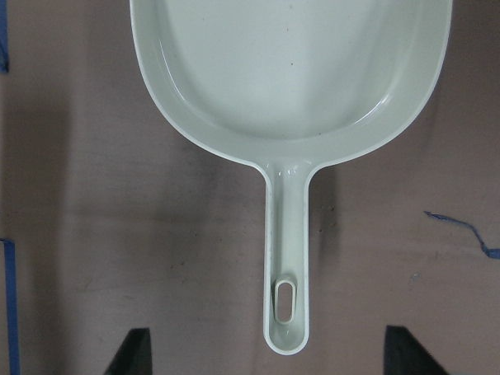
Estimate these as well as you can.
In the photo, the handle near column 286, row 273 is found to the right of the gripper.
The along-axis distance from the fingertips to the handle near column 286, row 273 works out to 10.2 centimeters.
